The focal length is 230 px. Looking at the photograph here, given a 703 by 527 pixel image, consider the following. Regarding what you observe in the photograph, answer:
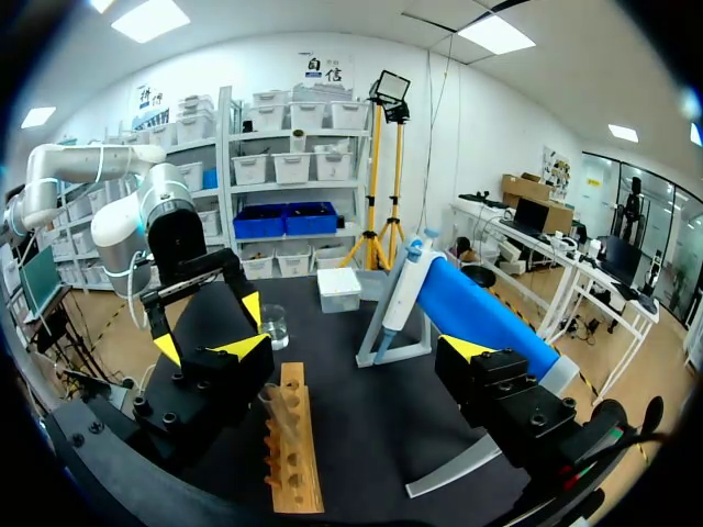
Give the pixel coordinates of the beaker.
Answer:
(276, 325)

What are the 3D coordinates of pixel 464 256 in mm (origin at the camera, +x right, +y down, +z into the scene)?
(1078, -10, 2151)

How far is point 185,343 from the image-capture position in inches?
16.72

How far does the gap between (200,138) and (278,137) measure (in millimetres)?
740

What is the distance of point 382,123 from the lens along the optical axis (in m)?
2.070

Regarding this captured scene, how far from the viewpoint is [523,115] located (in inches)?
92.05

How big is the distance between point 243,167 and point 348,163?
2.735 feet

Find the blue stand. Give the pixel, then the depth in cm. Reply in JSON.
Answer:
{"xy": [483, 318], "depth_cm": 19.2}

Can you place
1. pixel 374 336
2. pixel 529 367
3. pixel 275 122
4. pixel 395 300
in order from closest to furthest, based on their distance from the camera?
1. pixel 529 367
2. pixel 395 300
3. pixel 374 336
4. pixel 275 122

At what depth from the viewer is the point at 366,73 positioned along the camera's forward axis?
1.834 m

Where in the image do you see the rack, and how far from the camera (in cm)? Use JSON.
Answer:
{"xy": [291, 450], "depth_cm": 19.8}

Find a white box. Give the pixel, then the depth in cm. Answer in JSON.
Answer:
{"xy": [338, 288], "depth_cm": 59.2}

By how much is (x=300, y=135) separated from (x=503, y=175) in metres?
2.681

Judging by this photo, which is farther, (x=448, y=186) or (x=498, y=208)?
(x=448, y=186)

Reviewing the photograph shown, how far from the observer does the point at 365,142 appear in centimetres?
194.1

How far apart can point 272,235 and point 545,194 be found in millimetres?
3790

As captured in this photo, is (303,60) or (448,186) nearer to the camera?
(303,60)

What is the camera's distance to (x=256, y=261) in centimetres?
188.6

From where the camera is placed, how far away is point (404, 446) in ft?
0.884

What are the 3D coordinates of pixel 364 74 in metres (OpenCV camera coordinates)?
(0.079, -1.885, 1.838)

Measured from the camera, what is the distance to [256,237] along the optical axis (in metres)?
1.740
